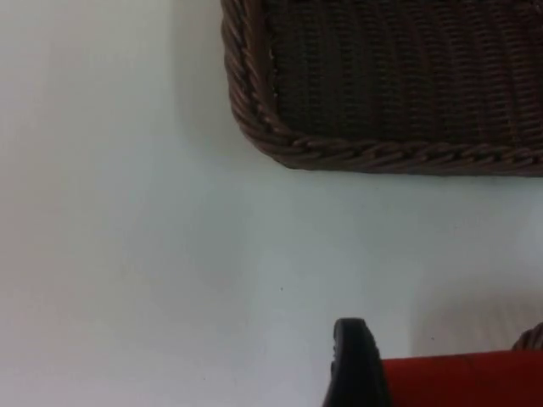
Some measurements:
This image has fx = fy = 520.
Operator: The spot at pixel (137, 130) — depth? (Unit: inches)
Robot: 12.0 in
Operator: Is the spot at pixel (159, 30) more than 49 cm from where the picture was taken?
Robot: no
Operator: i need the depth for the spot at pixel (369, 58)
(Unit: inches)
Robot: 13.3 in
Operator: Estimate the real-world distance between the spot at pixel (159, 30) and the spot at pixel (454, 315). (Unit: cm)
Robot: 25.2 cm
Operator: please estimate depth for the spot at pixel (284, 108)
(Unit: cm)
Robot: 31.2 cm
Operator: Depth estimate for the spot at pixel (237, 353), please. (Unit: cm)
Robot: 27.9 cm
